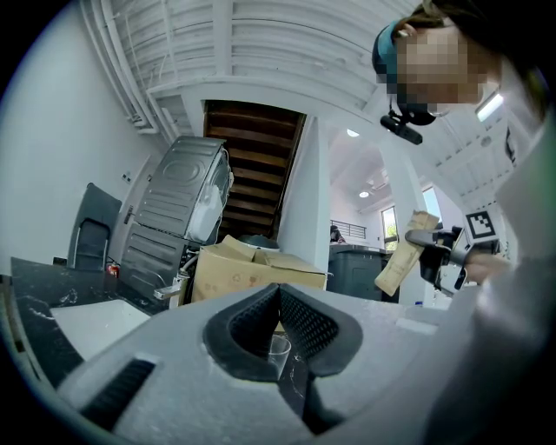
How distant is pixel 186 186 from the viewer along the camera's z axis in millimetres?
803

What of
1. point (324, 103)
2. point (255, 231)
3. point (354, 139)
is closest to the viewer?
point (324, 103)

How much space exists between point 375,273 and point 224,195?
1.547 m

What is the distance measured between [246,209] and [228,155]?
1245mm

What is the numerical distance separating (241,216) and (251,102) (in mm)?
1801

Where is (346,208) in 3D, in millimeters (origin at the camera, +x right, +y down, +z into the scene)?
(2999, -430, 5366)

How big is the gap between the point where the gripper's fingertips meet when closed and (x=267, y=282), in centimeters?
39.3

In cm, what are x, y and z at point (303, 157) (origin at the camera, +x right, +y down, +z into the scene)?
(32.6, -75.8, 155.1)

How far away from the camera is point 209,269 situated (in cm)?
45.6

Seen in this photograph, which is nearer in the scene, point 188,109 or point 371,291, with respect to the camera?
point 371,291

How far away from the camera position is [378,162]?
3277 millimetres

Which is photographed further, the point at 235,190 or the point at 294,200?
the point at 235,190

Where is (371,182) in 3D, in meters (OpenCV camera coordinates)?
(3.420, -1.312, 4.122)

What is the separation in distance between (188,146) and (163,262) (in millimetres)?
912

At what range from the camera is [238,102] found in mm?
1322

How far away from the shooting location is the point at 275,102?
3.772 feet

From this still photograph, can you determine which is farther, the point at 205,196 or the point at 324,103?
the point at 324,103

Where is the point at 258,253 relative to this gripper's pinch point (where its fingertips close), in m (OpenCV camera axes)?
(-0.152, 0.212, 0.847)

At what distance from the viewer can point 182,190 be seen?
78.9cm

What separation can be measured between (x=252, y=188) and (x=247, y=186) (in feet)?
0.296

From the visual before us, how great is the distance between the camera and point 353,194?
500.7cm

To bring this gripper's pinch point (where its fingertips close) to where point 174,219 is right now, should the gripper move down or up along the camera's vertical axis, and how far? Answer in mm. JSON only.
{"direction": "up", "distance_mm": 43}

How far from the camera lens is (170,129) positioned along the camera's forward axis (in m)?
1.451

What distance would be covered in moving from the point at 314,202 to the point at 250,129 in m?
1.385

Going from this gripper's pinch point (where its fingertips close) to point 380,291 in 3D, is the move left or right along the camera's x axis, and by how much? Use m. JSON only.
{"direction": "right", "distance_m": 0.848}

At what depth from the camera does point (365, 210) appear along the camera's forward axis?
535.9cm

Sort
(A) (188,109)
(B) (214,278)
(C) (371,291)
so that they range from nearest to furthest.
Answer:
(B) (214,278) → (C) (371,291) → (A) (188,109)
